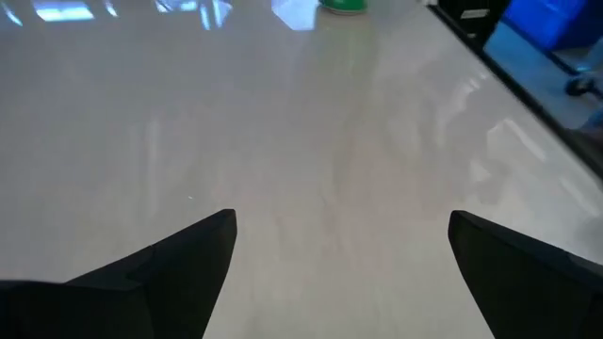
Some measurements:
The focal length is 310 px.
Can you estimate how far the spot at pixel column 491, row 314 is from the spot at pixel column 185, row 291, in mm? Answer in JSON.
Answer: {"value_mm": 82}
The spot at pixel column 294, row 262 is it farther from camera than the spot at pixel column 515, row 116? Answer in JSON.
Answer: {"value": false}
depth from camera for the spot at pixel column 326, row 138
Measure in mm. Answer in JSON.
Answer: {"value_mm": 226}
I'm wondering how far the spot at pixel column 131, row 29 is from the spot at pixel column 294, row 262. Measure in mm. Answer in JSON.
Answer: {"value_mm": 285}
